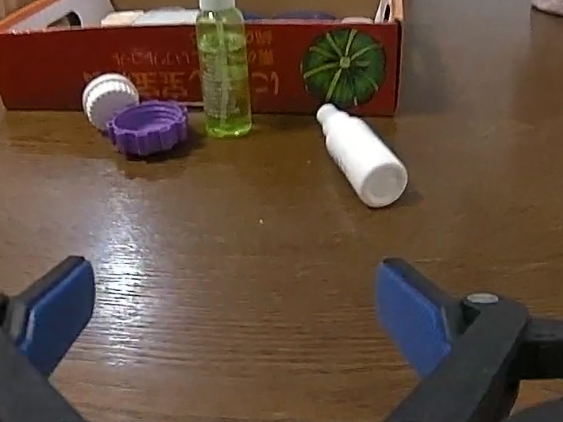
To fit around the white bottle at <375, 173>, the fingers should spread 1.1 in.
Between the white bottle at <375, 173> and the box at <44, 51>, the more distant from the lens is the box.
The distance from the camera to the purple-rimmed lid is 15.8 in.
